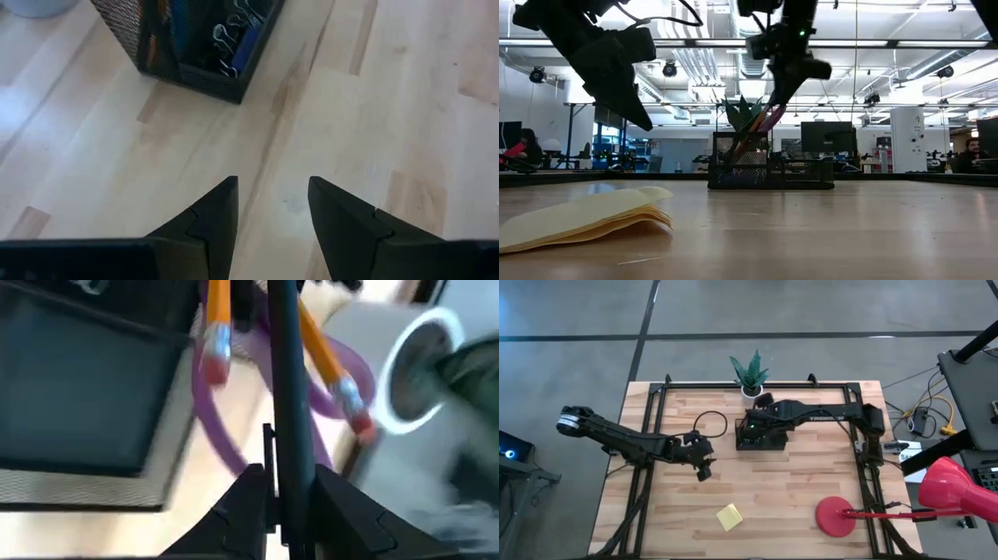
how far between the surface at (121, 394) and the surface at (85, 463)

roughly 2.0 in

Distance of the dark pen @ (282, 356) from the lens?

roughly 3.9 in

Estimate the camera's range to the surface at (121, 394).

roughly 9.1 in

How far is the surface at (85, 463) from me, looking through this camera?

roughly 9.2 in

